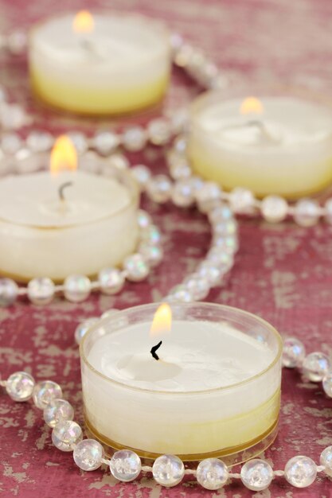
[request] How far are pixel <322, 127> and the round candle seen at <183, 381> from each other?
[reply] 12.3 cm.
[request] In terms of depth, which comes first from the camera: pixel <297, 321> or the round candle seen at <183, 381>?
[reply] The round candle seen at <183, 381>.
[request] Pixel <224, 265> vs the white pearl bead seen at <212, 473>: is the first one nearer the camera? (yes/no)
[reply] No.
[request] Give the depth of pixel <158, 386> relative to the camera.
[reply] 27.5 cm.
